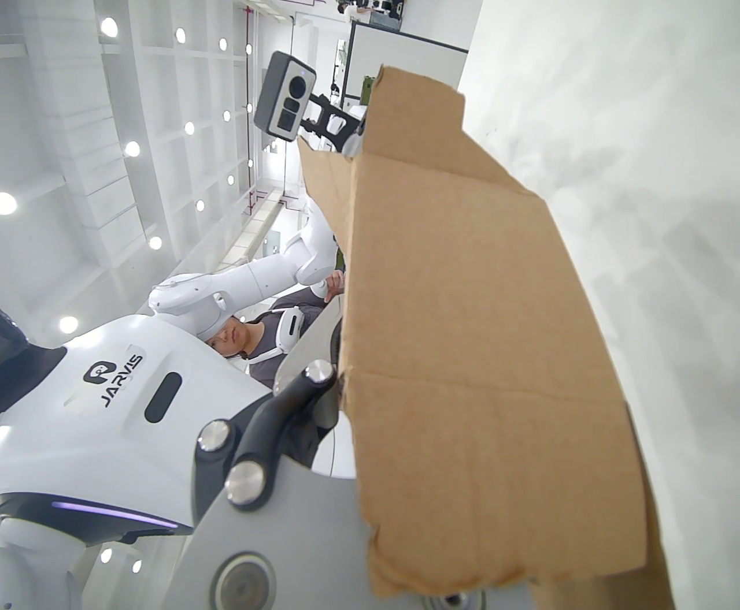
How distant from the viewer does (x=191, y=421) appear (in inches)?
13.80

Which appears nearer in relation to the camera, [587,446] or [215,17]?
[587,446]

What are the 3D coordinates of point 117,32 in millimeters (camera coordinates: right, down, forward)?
(-3395, -3656, 3407)

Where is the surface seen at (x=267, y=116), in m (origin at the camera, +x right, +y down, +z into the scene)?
(-0.084, -0.160, 0.245)

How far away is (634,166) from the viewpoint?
17.8cm

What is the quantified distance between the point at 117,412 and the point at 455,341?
399mm

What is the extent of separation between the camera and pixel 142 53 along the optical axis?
369.7 centimetres

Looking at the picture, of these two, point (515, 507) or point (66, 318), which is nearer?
point (515, 507)

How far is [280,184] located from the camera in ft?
22.809

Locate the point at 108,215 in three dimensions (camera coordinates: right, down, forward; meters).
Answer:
(-3.802, -1.146, 3.976)

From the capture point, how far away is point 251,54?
19.948 ft

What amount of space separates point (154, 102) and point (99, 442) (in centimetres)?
582.5

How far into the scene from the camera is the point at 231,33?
5.340 metres

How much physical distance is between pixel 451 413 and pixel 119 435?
1.290ft

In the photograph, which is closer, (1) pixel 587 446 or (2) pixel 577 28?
(1) pixel 587 446

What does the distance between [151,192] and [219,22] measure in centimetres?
368.9

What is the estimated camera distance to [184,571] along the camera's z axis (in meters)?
0.046

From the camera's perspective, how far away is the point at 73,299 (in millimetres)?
3640

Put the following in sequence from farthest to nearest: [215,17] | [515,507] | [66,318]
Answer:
[215,17] → [66,318] → [515,507]

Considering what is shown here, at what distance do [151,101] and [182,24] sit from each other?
1.549 meters

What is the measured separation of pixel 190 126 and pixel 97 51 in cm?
170.8

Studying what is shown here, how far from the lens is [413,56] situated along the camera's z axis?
1.336 metres

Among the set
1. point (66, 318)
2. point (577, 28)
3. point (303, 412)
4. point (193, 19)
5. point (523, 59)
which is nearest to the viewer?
point (303, 412)
